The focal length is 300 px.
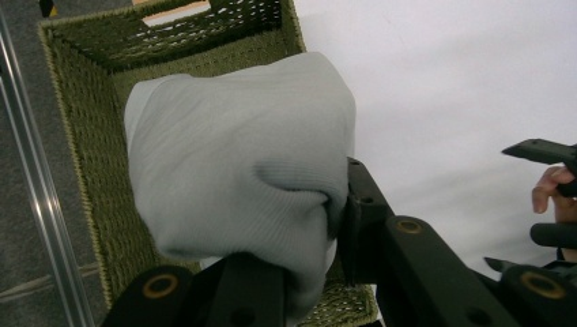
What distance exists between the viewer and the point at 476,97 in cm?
42.4

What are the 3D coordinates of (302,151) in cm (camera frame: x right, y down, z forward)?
(0.3, -0.3, 7.3)

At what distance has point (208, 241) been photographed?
7.2cm

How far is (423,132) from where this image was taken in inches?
16.58

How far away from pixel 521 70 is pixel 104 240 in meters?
0.583

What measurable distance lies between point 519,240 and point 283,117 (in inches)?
19.31

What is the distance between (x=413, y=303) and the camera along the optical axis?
0.057 m

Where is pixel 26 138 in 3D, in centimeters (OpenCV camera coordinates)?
(-97.1, -9.4, 108.5)

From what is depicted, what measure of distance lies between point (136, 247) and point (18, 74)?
1.180 metres

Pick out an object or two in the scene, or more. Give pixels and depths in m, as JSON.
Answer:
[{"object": "basket", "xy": [82, 123], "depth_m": 0.313}, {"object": "cloth", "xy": [245, 170], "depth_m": 0.069}]

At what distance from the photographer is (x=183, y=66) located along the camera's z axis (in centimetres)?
40.8

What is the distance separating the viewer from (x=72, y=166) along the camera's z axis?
3.589 ft

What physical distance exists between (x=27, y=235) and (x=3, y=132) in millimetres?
386

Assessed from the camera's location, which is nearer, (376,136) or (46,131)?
(376,136)

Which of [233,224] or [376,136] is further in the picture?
[376,136]

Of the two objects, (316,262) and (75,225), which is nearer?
(316,262)

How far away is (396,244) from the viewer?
0.068 m

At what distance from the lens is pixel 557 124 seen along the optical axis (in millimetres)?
425
